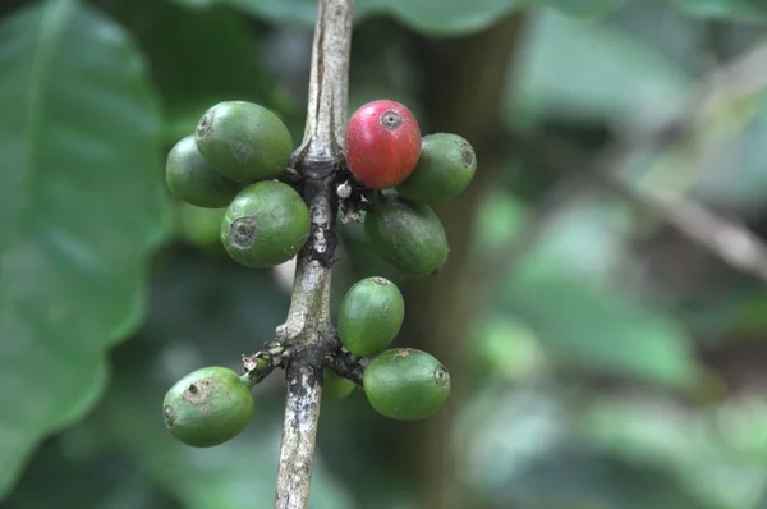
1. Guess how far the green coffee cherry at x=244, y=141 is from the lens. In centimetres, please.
The camera is 20.4 cm from the green coffee cherry at x=244, y=141.
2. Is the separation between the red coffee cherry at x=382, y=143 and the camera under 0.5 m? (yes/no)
yes
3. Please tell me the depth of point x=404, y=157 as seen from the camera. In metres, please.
It's roughly 0.202 m from the lens.
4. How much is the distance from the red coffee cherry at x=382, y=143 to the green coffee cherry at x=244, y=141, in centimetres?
I'd say 2.2 cm.
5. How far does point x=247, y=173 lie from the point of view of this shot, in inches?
About 8.2 in from the camera.
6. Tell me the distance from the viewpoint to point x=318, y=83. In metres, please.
0.211 m from the camera.
